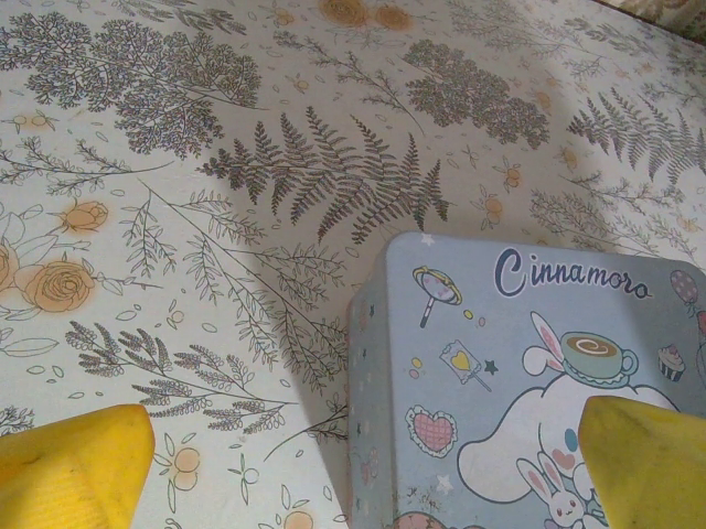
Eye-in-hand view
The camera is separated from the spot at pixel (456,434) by 5.9 inches.
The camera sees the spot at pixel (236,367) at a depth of 8.4 inches.
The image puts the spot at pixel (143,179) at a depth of 9.5 inches.
